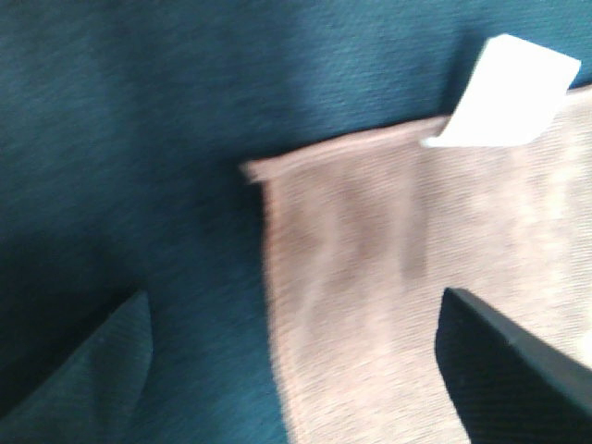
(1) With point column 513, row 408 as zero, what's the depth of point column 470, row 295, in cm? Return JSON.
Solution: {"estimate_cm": 2.8}
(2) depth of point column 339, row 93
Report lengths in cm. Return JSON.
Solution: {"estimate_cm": 11.6}
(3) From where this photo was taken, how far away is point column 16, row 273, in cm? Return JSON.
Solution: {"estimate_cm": 10.5}
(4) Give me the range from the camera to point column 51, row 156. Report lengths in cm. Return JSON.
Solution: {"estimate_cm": 10.3}
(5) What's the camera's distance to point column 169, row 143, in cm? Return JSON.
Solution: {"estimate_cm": 10.9}
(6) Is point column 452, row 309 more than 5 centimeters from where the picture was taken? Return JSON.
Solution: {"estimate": true}
